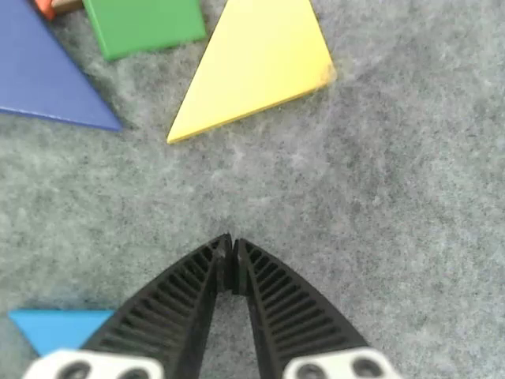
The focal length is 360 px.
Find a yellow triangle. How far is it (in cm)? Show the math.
Position in the image: (260, 64)
Edge pixels: (219, 18), (254, 113)
Apparent size = √((254 - 219)² + (113 - 18)²) = 101 px
True size ≈ 3.6 cm
Distance from the camera = focal length × true size / apparent size = 360 × 3.6 / 101 = 12.8 cm
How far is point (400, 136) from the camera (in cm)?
15.3
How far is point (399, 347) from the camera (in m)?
0.15
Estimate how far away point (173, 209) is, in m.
0.13
